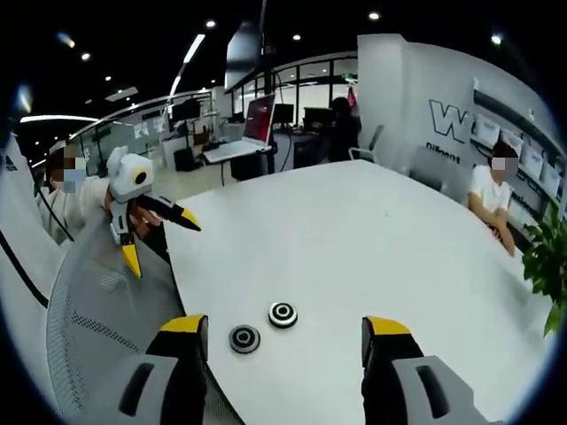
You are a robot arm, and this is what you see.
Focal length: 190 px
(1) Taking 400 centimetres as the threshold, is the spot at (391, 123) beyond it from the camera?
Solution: No
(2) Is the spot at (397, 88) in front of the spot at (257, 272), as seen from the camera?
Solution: No
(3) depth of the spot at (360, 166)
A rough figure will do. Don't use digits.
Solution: Ninety-five centimetres
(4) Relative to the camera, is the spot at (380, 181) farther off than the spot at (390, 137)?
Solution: No
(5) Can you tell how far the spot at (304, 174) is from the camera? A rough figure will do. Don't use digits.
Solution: Seventy-eight centimetres
